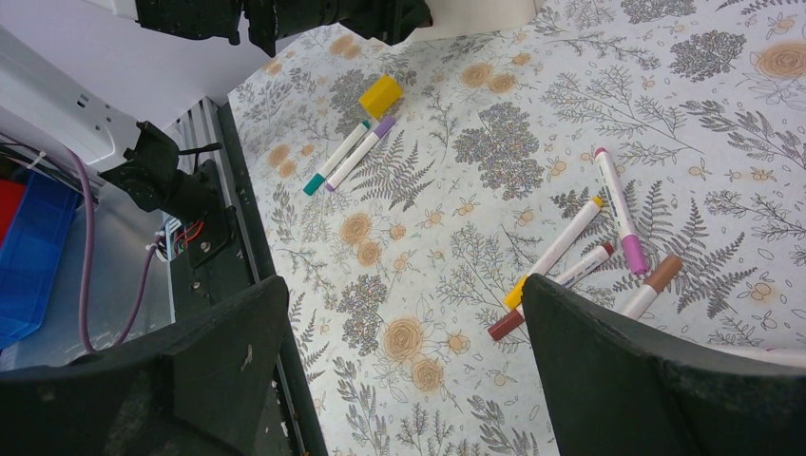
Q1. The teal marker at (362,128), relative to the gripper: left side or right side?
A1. Left

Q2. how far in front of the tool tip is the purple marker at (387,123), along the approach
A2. 36.1 cm

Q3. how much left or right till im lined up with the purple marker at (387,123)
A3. Left by 2.5 cm

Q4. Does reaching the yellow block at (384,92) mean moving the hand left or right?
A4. Left

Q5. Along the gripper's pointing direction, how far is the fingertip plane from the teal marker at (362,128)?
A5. 36.7 cm

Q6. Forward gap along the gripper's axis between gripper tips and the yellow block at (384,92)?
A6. 39.2 cm

